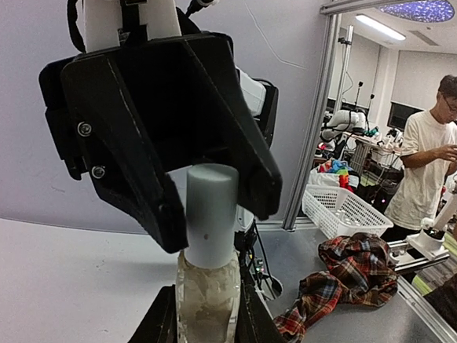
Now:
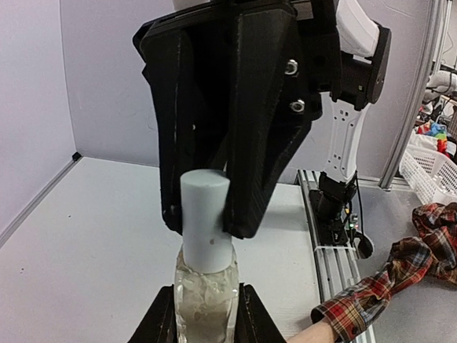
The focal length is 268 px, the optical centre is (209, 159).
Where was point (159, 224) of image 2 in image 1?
[69, 285]
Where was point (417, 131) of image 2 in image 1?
[319, 170]
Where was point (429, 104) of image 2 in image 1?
[332, 142]
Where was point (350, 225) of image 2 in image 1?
[256, 269]
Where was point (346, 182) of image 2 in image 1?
[245, 231]
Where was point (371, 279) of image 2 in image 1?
[282, 318]
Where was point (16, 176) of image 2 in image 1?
out of view
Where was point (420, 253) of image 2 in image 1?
[328, 285]
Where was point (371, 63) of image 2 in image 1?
[260, 120]
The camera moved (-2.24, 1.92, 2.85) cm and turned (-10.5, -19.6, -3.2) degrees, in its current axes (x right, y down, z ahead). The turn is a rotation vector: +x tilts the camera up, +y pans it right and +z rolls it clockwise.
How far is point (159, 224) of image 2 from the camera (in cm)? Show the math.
Same point in image 1: (69, 285)
Lens distortion: too large to triangulate
Depth ~ 60.2 cm
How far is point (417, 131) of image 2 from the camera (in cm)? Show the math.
Same point in image 1: (319, 170)
Lens distortion: too large to triangulate
Depth ~ 110.4 cm
